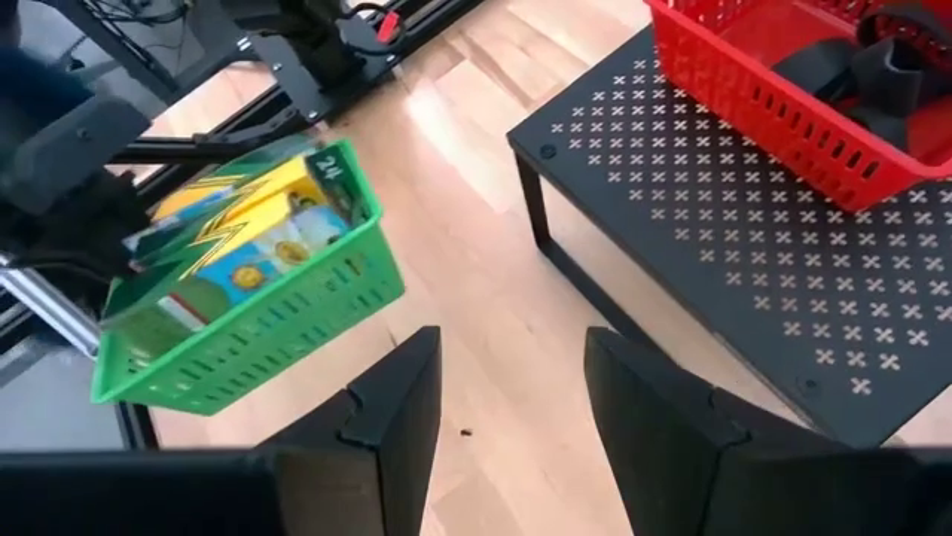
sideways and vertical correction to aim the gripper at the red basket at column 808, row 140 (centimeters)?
13.5 cm to the right, 3.3 cm up

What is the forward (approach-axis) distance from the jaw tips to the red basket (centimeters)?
approximately 12.0 cm

